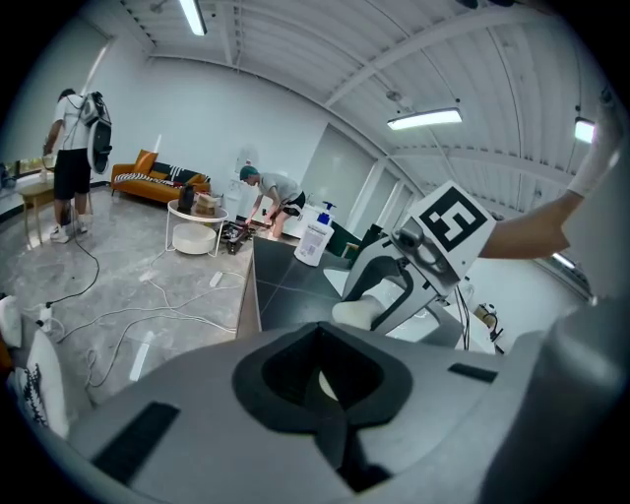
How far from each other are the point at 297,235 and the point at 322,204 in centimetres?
99.1

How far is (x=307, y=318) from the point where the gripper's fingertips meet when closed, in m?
0.122

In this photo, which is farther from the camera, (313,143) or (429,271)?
(313,143)

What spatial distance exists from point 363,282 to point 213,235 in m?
1.647

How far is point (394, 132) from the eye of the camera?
2.327m

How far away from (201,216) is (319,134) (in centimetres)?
262.8

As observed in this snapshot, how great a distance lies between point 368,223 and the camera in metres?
3.974

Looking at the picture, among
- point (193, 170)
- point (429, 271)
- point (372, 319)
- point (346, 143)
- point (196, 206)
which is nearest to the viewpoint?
point (429, 271)

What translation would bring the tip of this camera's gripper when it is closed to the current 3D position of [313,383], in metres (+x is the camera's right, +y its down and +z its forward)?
(-0.012, 0.087, 0.015)

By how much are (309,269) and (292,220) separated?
2.361 m

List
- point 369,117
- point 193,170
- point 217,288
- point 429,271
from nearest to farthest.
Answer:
point 429,271 < point 217,288 < point 193,170 < point 369,117

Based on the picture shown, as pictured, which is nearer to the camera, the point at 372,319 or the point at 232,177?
the point at 372,319

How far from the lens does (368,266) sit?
0.198 meters

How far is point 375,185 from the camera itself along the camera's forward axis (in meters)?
3.384

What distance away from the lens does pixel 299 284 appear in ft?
0.959

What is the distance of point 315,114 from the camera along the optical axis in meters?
2.279

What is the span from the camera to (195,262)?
115.4cm

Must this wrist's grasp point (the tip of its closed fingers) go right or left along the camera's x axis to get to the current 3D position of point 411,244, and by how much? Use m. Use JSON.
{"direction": "right", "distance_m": 0.101}

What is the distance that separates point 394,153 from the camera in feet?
9.464

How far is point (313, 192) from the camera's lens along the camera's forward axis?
3.027 m

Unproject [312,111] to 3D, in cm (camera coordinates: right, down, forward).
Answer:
(-8.8, -264.2, 223.5)

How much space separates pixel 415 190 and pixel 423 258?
524.6 centimetres

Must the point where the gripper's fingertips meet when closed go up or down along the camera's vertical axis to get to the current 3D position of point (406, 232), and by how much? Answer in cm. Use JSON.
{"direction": "up", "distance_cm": 7.3}

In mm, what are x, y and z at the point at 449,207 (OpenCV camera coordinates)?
(136, -44, 120)

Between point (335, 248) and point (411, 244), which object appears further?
point (335, 248)

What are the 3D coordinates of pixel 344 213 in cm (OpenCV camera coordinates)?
(66.2, -90.3, 356.7)

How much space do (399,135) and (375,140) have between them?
0.533m
